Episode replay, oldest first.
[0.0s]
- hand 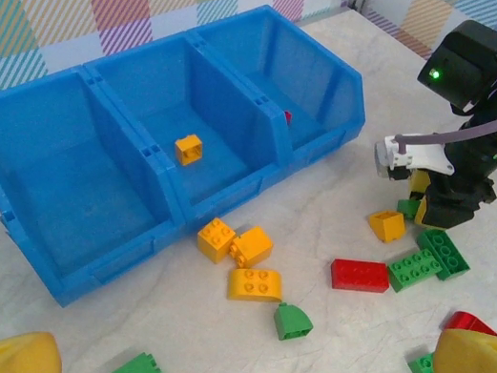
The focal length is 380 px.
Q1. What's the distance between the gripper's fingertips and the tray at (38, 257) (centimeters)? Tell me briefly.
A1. Close to 31.1 centimeters.

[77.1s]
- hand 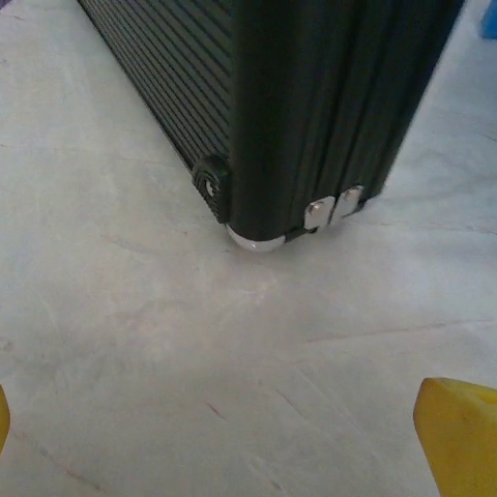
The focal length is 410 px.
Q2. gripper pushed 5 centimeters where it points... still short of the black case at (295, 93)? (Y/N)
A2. N

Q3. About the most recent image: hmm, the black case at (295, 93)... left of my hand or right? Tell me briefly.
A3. I'd say right.

